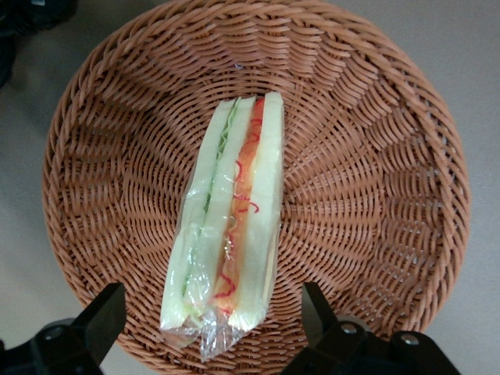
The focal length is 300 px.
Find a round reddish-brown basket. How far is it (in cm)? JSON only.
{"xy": [376, 210], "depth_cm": 23.1}
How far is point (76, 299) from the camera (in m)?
0.310
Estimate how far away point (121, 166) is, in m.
0.253
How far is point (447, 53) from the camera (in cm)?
21.0
